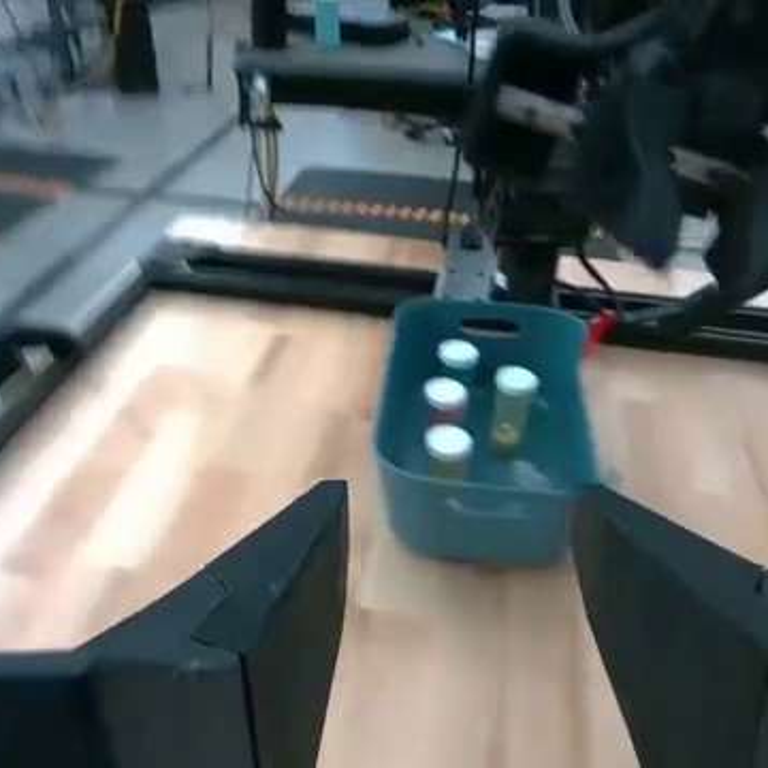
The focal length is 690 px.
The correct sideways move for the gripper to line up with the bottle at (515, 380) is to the right.
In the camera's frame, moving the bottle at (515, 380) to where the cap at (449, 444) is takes 52 millimetres left, 41 millimetres down and 66 millimetres back.
